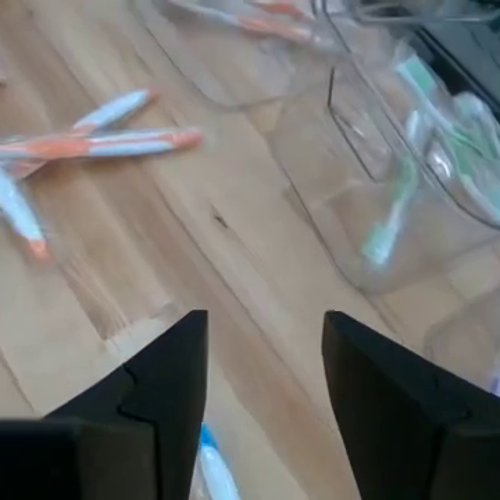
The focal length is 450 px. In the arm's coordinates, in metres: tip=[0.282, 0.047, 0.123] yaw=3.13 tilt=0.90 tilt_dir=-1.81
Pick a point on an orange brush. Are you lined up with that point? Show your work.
Orange brush: at (45, 145)
Where the gripper would land if it went straight down: (169, 418)
Offset right in the picture ≈ -0.085 m
Offset up in the picture ≈ 0.142 m
Picture right, in the arm's axes = (cos(yaw), sin(yaw)) = (cos(3.13), sin(3.13)) = (-1.000, 0.012)
Picture up, in the arm's axes = (-sin(yaw), cos(yaw)) = (-0.012, -1.000)
Move = offset right · picture right + offset up · picture up = -0.085 · (-1.000, 0.012) + 0.142 · (-0.012, -1.000) = (0.083, -0.143) m
Goal = tip + move = (0.282, 0.047) + (0.083, -0.143) = (0.365, -0.096) m
Distance to move = √(0.083² + (-0.143)²) = 0.165 m
Lined up (within 0.02 m)? 0.165 ≥ 0.02, so no
